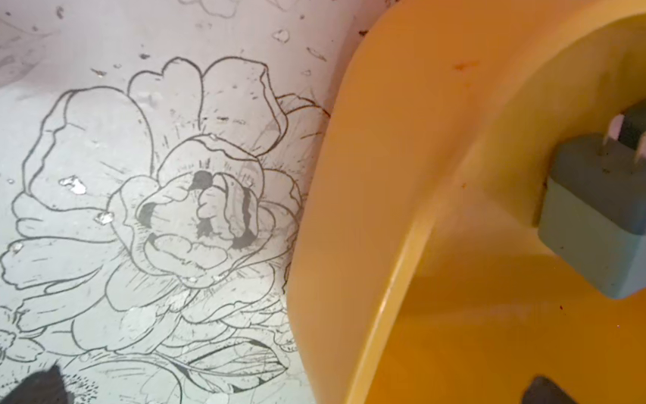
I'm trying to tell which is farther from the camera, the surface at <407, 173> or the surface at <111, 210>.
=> The surface at <111, 210> is more distant.
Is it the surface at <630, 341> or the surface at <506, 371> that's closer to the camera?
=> The surface at <506, 371> is closer.
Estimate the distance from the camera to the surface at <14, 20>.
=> Roughly 0.113 metres from the viewpoint.
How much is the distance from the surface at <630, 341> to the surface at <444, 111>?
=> Estimated: 0.228 metres.
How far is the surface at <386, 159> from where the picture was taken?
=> It's 0.121 metres away.
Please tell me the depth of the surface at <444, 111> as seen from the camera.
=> It's roughly 0.106 metres from the lens.
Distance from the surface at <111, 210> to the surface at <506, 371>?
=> The distance is about 0.179 metres.
